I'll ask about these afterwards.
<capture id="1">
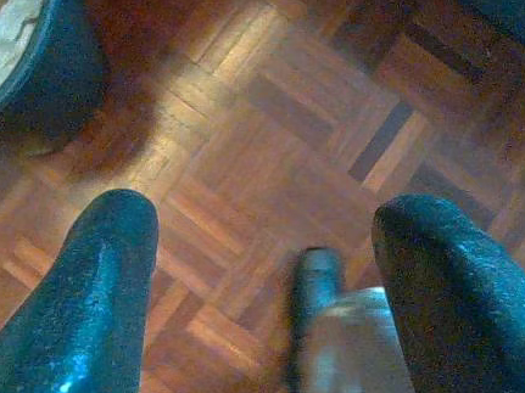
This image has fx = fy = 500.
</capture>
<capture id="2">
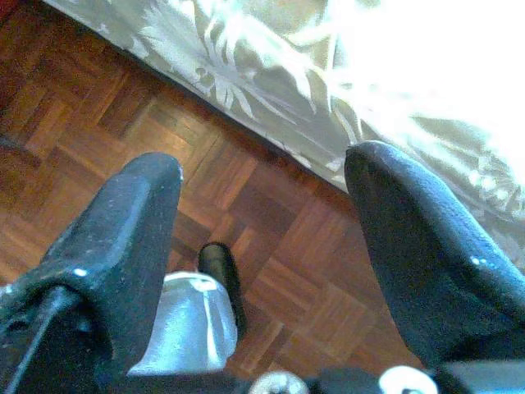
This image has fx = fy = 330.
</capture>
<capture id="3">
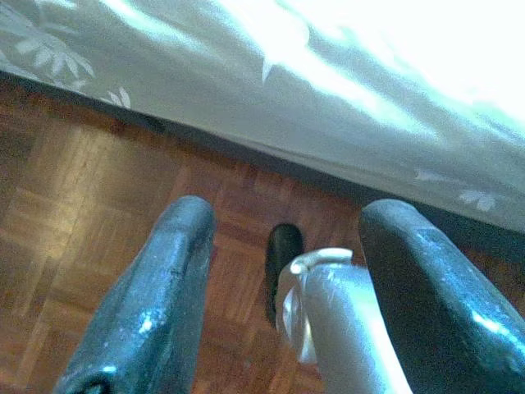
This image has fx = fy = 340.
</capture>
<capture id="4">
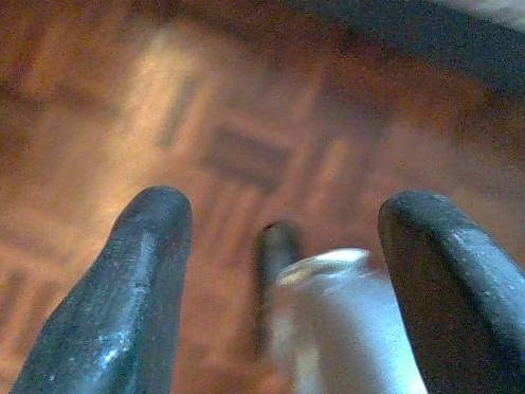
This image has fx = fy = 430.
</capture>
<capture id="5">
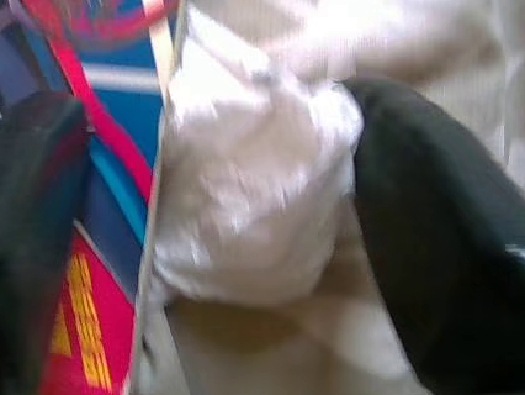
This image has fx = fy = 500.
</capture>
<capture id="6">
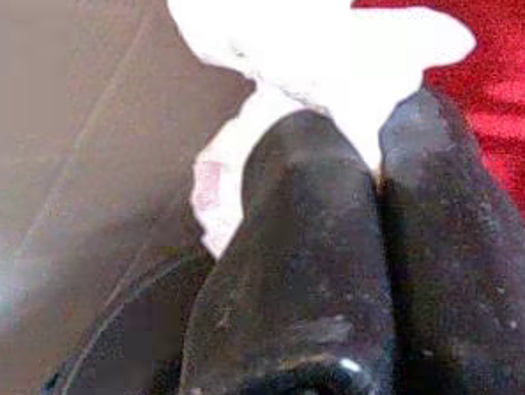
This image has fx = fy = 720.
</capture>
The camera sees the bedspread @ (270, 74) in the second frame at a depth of 332 millimetres.
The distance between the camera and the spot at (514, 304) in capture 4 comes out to 62 millimetres.
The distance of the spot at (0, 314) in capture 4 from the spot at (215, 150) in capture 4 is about 429 millimetres.
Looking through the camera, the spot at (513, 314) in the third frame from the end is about 61 millimetres away.
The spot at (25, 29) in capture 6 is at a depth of 329 millimetres.
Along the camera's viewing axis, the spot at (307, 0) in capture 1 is 662 millimetres out.
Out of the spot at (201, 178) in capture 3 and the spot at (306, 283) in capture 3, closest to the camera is the spot at (306, 283) in capture 3.
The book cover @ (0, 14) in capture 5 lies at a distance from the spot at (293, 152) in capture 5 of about 62 millimetres.
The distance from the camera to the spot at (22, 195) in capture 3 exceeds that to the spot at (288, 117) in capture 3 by 341 millimetres.
